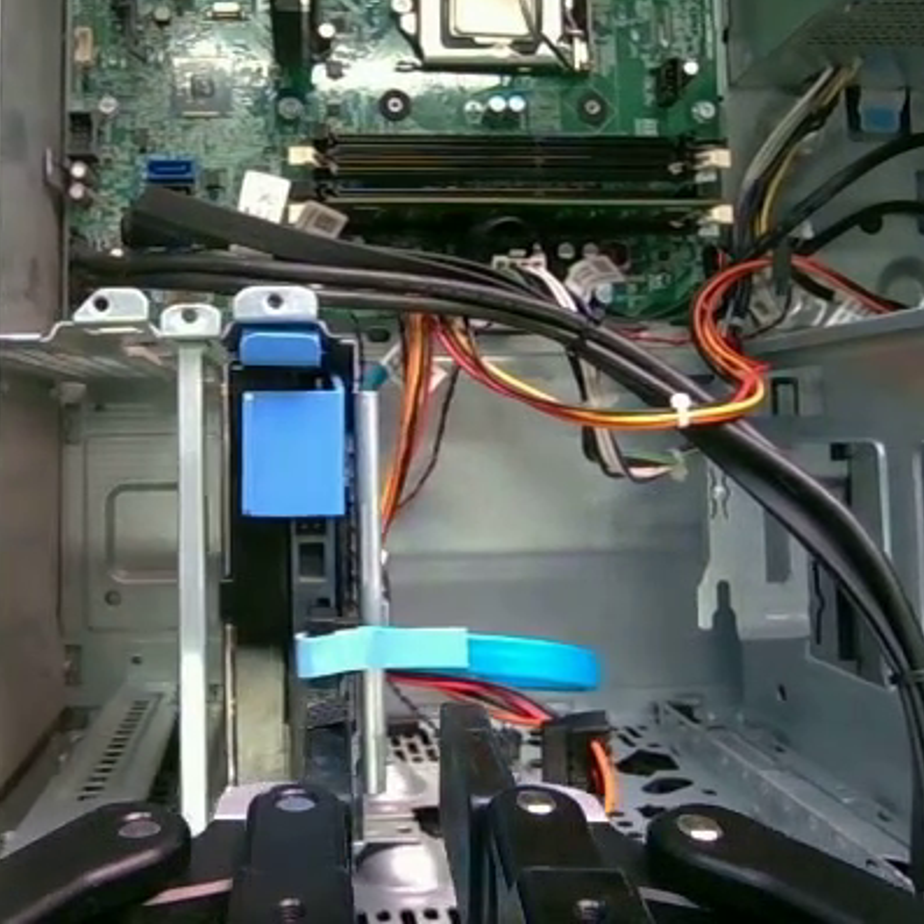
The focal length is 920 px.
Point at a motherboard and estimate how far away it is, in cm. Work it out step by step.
Location: (434, 17)
Endpoints: (70, 59), (718, 59)
Apparent span = 718 − 70 = 648 px
Actual span ≈ 24.4 cm
Depth = focal length × actual span ÷ apparent span = 920 × 24.4 ÷ 648 = 34.6 cm
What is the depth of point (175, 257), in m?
0.272
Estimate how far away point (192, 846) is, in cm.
10.2
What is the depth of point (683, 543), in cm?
35.5
